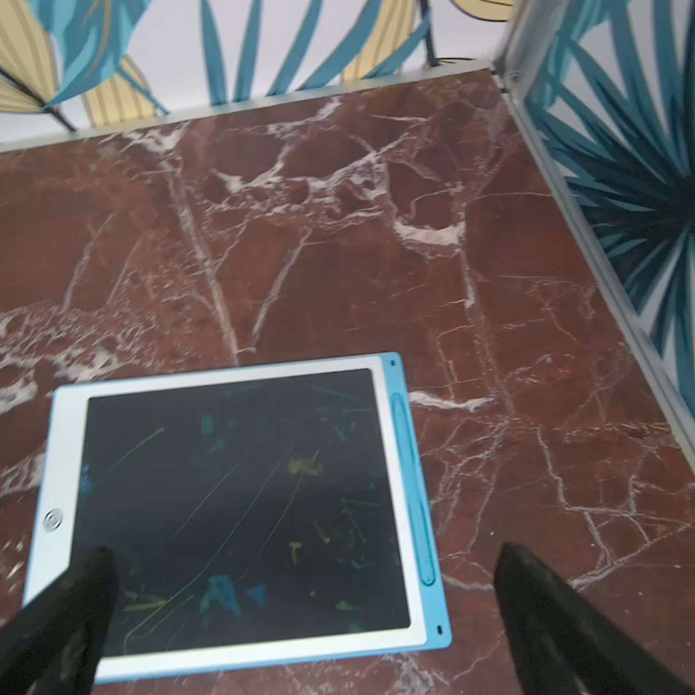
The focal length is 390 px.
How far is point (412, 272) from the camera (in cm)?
35.3
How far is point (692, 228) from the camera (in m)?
0.32
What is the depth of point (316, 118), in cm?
42.7
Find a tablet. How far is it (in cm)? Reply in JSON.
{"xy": [245, 481], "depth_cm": 29.1}
